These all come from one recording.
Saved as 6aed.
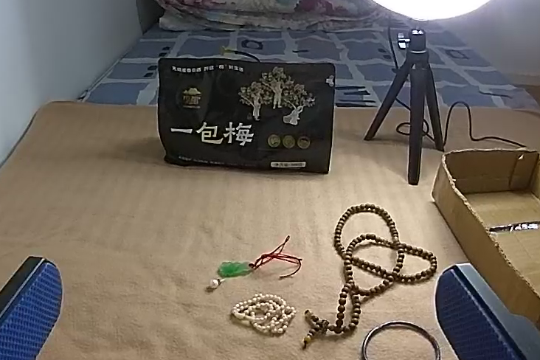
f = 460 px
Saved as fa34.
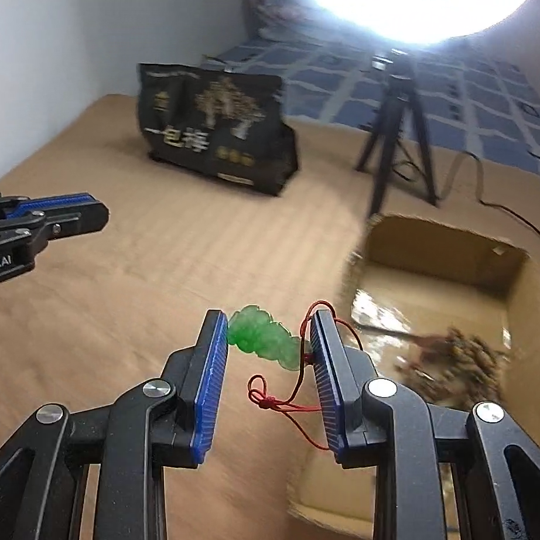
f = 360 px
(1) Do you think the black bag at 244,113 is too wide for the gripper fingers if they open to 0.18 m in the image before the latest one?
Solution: No
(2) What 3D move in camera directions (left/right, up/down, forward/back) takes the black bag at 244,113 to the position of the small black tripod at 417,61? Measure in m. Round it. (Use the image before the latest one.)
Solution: right: 0.23; up: 0.07; back: 0.02
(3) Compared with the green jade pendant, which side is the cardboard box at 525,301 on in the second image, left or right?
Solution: right
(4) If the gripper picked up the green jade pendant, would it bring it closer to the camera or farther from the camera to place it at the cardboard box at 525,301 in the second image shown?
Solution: farther
